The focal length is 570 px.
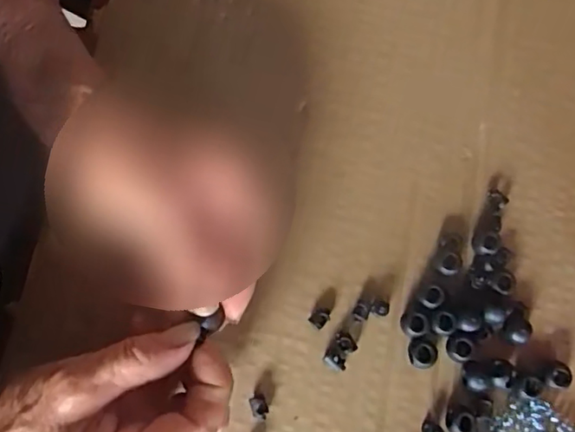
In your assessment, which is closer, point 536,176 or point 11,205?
point 11,205

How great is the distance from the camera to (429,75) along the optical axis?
354 mm

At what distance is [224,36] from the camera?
35.5cm

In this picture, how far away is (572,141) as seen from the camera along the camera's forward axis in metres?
0.343

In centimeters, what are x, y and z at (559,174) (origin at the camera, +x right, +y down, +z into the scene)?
(16.1, -2.4, 33.8)

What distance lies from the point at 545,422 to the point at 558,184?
134 mm

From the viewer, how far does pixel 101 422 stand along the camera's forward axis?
9.17 inches

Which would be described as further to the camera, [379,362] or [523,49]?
[523,49]

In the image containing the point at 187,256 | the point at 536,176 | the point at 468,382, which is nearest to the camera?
the point at 187,256

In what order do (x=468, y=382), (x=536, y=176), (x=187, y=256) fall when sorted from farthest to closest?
(x=536, y=176) → (x=468, y=382) → (x=187, y=256)

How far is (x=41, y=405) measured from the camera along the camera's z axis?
0.232 meters

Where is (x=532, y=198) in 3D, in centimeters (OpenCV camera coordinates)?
(14.3, -1.0, 33.5)

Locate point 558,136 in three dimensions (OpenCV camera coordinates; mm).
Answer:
(163, -48, 344)

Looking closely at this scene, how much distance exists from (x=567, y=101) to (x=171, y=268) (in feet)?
0.850

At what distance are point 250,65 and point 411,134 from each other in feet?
0.348

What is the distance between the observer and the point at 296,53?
352mm

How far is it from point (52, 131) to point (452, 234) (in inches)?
8.55

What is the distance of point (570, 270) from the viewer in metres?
0.326

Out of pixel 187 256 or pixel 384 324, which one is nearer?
pixel 187 256

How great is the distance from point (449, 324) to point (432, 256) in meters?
0.039

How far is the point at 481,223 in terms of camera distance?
0.327 metres

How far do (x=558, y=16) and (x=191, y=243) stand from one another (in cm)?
27.7

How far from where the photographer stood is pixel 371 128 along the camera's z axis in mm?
342
